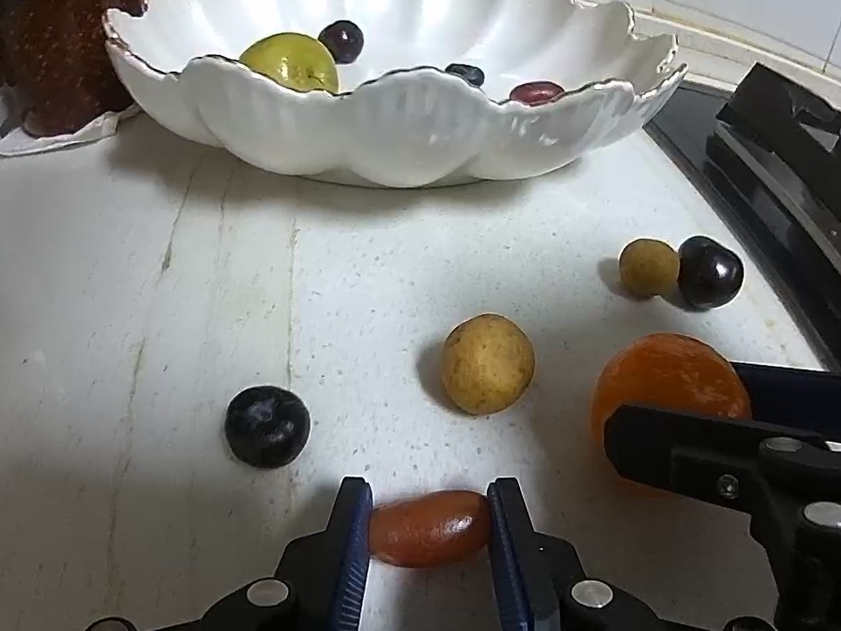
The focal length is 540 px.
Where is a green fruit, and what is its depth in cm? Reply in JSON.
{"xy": [296, 60], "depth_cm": 19.4}
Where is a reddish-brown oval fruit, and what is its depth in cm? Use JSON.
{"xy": [446, 525], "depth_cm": 11.6}
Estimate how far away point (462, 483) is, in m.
0.138
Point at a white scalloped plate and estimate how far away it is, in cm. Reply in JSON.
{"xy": [402, 124], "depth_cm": 15.0}
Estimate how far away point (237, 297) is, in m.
0.172
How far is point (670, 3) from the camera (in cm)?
36.8
